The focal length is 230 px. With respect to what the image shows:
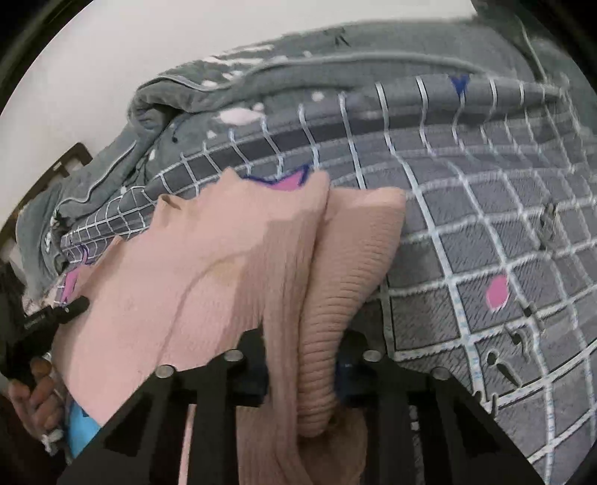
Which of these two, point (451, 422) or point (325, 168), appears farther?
point (325, 168)

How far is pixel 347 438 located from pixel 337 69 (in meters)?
0.314

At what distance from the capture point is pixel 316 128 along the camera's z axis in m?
0.216

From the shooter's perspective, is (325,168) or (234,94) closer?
(325,168)

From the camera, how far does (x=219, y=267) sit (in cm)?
16.1

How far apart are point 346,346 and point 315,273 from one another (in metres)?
0.036

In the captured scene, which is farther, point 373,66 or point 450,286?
point 373,66

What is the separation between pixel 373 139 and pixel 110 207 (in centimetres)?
43.3

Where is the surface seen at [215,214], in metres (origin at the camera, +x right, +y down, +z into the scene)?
(-0.086, -0.039, 0.212)

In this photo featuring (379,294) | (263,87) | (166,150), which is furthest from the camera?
(166,150)

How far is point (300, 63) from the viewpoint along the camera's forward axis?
0.206m

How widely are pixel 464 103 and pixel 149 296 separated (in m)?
0.357

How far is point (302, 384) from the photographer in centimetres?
8.0

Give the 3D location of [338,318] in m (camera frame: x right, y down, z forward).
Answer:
(0.015, 0.027, 0.093)

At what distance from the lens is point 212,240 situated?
0.188 meters

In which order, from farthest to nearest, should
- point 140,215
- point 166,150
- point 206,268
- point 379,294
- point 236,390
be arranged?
1. point 140,215
2. point 166,150
3. point 206,268
4. point 379,294
5. point 236,390

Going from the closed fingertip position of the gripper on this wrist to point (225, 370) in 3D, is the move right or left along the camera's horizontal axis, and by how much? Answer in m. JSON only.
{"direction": "left", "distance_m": 0.028}

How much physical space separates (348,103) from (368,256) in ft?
0.560

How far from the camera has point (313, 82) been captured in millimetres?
211

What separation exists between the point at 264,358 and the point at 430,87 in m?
0.253

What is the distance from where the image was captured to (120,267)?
231mm

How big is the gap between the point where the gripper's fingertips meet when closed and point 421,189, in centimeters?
13.0

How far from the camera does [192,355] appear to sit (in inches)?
4.88

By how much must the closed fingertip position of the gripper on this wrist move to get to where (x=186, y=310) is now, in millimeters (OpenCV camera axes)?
(-86, 4, 18)

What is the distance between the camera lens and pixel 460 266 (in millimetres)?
115

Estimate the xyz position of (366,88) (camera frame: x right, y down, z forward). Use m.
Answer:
(0.063, -0.167, 0.182)

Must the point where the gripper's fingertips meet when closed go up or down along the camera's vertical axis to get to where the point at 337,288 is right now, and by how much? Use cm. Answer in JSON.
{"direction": "up", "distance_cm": 2.2}
